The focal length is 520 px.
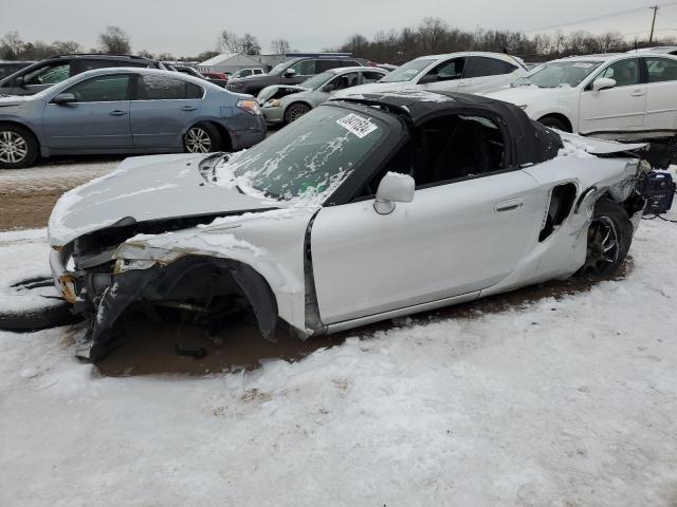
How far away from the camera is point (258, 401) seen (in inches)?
105

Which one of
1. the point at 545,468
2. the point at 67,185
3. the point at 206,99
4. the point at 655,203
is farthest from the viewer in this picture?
the point at 206,99

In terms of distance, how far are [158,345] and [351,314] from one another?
1180 mm

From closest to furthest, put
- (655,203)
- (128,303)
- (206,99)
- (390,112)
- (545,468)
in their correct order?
(545,468), (128,303), (390,112), (655,203), (206,99)

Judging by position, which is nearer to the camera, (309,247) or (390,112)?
(309,247)

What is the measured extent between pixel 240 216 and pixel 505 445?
1709 millimetres

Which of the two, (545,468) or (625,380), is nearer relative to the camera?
(545,468)

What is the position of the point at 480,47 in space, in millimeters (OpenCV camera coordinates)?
(18208, -26466, 67125)

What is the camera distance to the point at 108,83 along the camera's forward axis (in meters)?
7.91

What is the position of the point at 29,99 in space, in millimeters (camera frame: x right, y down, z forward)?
(-4475, -2226, 7586)

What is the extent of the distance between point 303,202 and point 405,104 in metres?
0.99

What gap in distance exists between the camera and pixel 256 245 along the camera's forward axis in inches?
107

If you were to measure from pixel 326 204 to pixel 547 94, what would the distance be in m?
6.07

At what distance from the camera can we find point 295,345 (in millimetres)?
3150

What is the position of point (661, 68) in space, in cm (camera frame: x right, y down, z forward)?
(504, -290, 818)

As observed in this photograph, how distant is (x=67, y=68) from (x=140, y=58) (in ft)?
4.50

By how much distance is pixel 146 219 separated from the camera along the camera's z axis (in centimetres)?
273

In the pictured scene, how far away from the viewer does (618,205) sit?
3.88 metres

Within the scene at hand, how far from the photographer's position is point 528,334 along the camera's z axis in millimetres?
3266

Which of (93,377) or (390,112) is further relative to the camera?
(390,112)

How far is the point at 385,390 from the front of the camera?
8.86ft

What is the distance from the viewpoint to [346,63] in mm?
15320

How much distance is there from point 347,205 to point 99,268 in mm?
1370
